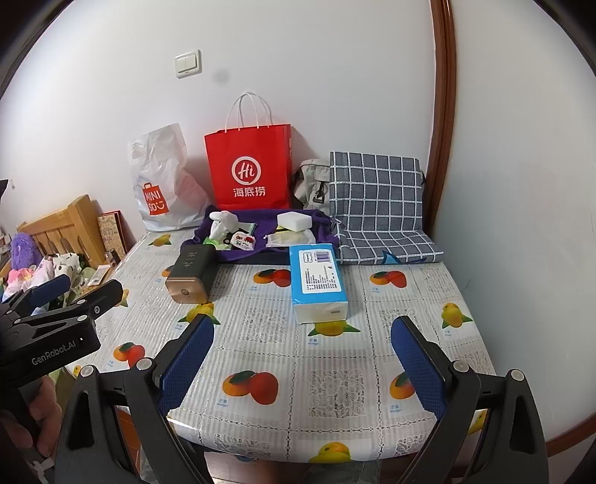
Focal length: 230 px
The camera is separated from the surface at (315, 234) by five hundred seventy-six millimetres.
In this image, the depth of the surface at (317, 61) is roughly four hundred ninety-five millimetres.
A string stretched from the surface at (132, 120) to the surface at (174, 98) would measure two hundred two millimetres.
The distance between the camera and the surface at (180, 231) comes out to six hundred forty-two millimetres.
